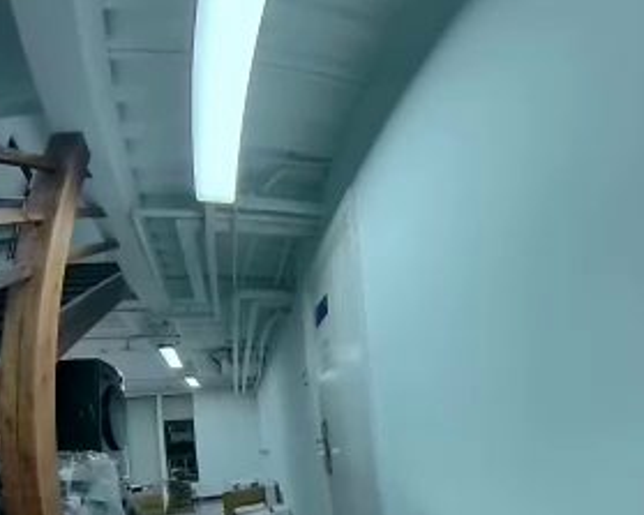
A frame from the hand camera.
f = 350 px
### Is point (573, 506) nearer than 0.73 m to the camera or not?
Yes.

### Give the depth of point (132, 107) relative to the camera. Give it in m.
1.623 m.

